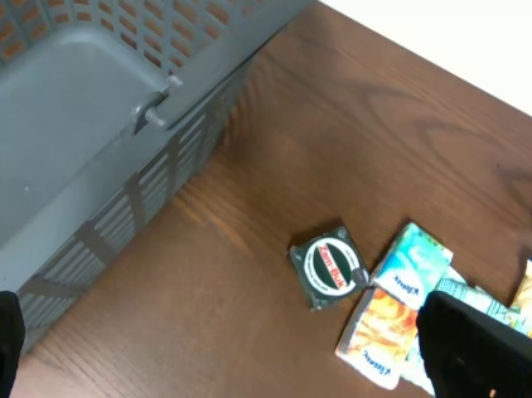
The grey basket near (78,45) remains still. In the picture, must the teal packet near (409,272) travel down or up to get to it?
Answer:
up
which way would the grey basket near (78,45) have to go, left or right, to be in the middle of the frame horizontally?
Answer:
right
which way would the teal packet near (409,272) have to go, left or right, to be in the middle of the frame horizontally?
Answer:
left
Which way, left or right, should the dark green ointment box near (328,261) be dragged across the image to reach the teal packet near (409,272)?
Answer:
right
To get to the dark green ointment box near (328,261), does the grey basket near (78,45) need to travel up or down in the frame?
Answer:
down
Does the dark green ointment box near (328,261) come in narrower than 1.8 in? (yes/no)
Answer:
no
